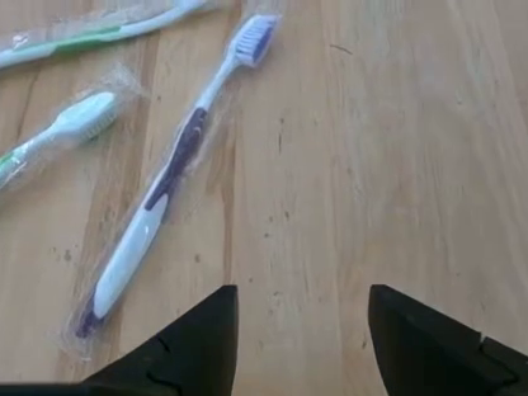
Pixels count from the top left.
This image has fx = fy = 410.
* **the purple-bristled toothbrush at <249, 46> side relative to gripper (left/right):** Left
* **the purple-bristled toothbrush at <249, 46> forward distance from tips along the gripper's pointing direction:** 5 inches
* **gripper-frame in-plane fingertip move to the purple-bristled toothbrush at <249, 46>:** 1 inch to the left, then 3 inches up
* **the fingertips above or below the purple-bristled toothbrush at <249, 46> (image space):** Below
